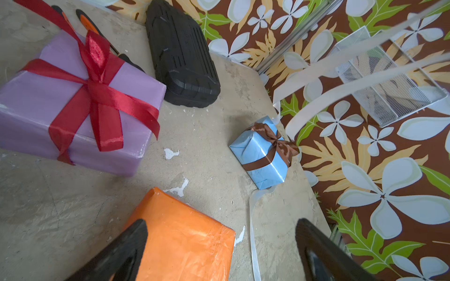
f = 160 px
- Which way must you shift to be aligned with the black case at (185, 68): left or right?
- Left
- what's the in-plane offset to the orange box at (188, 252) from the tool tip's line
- 41 mm left; 103 mm down
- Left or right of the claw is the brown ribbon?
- Right
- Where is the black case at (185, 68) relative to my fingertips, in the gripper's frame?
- 81 mm left; 62 mm up; 294 mm forward
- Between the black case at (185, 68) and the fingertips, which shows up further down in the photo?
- The fingertips
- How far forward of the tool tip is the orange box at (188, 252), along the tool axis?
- Around 44 mm
